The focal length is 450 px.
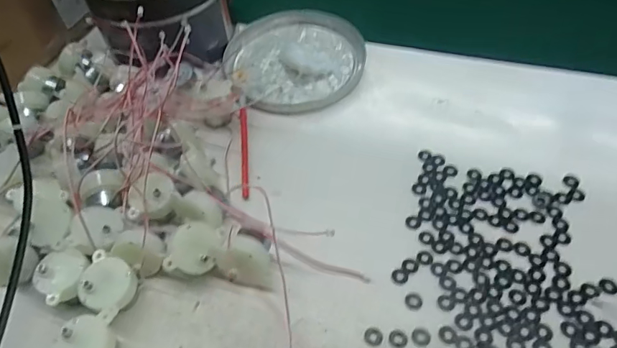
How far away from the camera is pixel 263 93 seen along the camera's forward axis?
1.292 ft

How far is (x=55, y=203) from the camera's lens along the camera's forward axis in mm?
297

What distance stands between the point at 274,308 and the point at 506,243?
0.157 meters

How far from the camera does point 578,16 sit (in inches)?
35.06

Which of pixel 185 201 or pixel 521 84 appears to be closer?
pixel 185 201

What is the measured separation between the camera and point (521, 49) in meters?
0.976

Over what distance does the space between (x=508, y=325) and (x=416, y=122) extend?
0.169 m

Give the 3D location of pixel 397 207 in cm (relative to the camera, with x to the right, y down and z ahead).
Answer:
(6.3, 2.4, 32.4)

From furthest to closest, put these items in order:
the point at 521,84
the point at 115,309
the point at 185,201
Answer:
the point at 521,84
the point at 185,201
the point at 115,309

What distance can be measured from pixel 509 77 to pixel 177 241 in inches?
12.05

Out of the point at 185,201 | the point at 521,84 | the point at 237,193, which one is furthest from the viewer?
the point at 521,84

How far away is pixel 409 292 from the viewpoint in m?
0.284

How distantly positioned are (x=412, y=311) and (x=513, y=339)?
5.8cm

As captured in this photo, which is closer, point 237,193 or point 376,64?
point 237,193

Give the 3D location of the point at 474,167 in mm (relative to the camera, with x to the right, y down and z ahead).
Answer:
(123, -5, 339)

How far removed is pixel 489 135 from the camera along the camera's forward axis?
357mm

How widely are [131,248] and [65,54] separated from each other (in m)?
0.226

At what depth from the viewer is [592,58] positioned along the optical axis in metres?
0.896

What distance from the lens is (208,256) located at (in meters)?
0.284

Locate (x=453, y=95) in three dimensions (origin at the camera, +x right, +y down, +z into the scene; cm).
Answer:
(12.3, -6.6, 38.8)

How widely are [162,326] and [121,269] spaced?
4.4 centimetres

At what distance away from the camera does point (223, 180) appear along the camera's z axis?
0.348m
